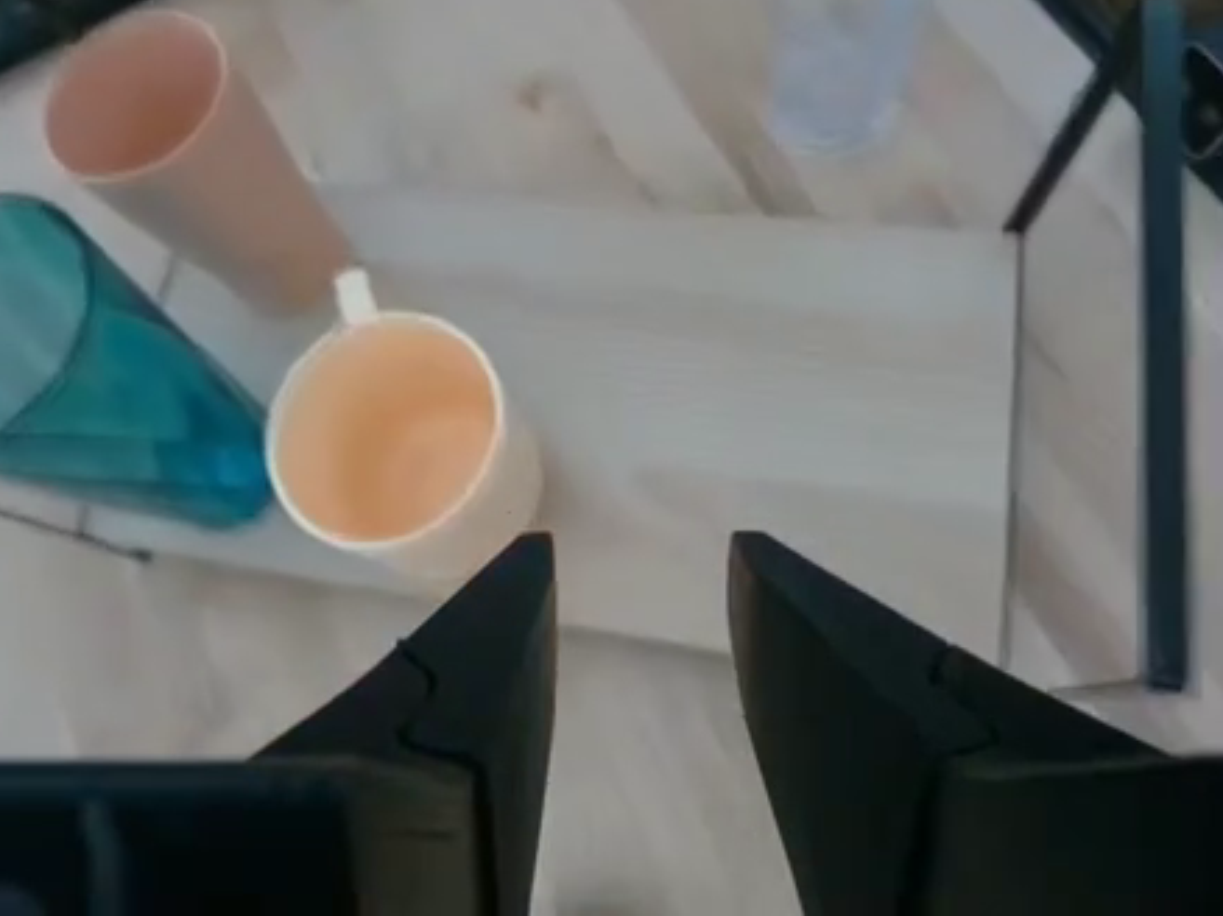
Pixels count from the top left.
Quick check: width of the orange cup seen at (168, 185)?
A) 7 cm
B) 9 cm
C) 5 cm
A) 7 cm

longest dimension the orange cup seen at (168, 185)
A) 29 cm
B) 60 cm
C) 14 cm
C) 14 cm

